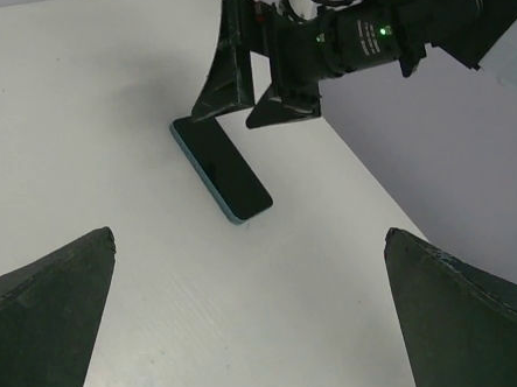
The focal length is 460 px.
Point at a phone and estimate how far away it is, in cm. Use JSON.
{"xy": [239, 191], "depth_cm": 54.1}
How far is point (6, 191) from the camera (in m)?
0.39
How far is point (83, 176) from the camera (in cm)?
44.0
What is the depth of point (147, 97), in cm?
54.4
